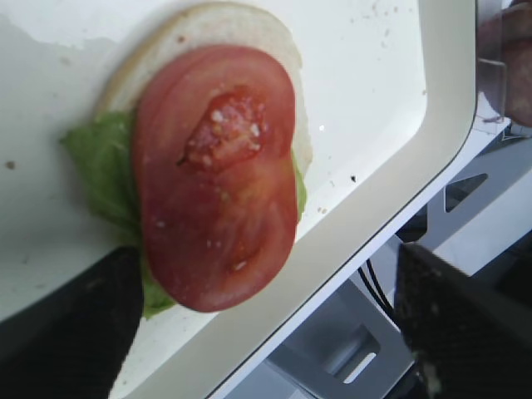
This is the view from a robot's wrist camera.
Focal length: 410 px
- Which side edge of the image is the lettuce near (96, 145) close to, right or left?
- Left.
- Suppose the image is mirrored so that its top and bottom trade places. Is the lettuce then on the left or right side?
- Left.
